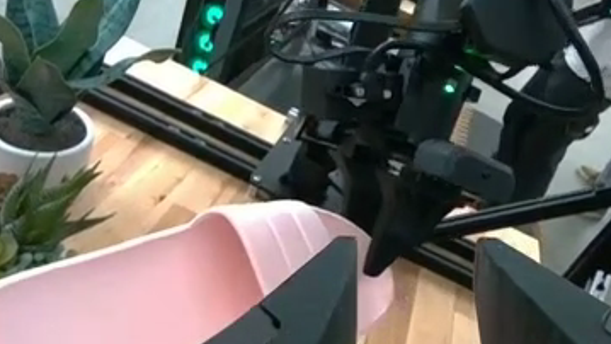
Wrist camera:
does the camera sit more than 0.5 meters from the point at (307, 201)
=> yes
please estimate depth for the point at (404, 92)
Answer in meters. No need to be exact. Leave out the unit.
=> 0.35
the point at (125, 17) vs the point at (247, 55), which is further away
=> point at (247, 55)
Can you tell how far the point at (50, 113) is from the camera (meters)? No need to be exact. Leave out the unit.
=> 0.54
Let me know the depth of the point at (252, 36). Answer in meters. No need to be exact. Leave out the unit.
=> 2.13
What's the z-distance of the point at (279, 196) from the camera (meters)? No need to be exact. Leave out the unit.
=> 0.69
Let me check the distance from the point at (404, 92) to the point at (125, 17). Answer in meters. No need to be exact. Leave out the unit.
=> 0.30
